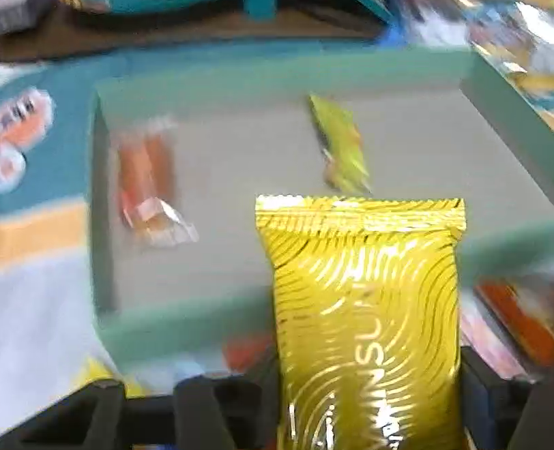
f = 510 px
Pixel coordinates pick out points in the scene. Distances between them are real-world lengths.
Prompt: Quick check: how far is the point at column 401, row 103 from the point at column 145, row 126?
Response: 254 mm

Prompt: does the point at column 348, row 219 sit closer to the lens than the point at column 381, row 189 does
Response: Yes

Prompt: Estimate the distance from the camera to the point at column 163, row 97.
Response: 440 mm

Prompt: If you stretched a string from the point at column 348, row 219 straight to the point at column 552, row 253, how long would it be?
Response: 290 mm

